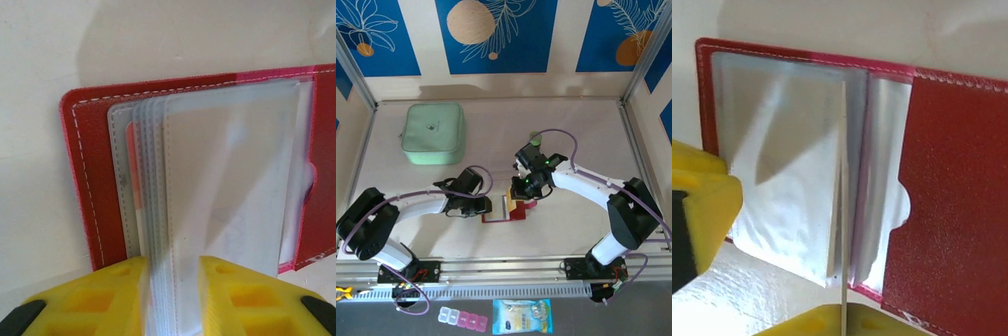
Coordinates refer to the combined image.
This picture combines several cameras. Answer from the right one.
Left of the end effector or right of it, where's the red inner cover located at (993, 213)? right
Distance the end effector must still advance to draw level with the red inner cover located at (993, 213)? [centimeters] 4.8 cm
Estimate the vertical offset, in the end effector's frame, from the end-effector axis to the red inner cover located at (993, 213). [centimeters] up by 0.2 cm
